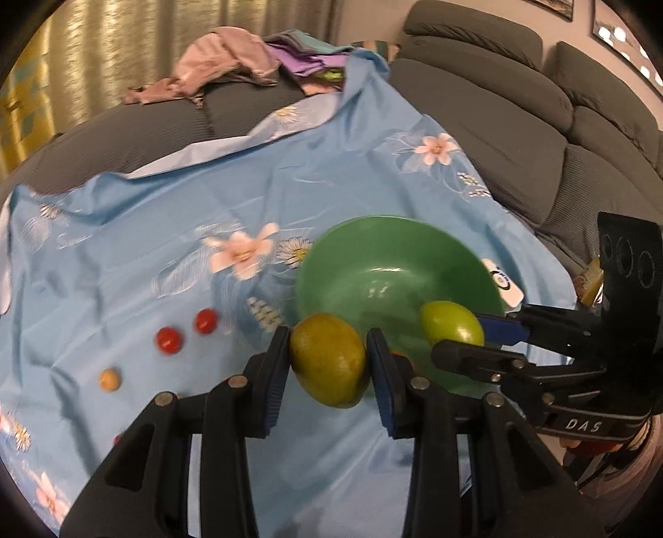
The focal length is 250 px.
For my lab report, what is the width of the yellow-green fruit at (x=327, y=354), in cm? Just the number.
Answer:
3.1
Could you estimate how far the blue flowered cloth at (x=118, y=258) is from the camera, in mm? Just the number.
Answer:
286
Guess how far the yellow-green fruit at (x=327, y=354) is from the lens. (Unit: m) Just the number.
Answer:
0.097
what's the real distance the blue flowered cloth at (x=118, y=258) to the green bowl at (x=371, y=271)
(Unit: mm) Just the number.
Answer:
376
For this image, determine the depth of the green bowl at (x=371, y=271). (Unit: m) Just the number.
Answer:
0.310
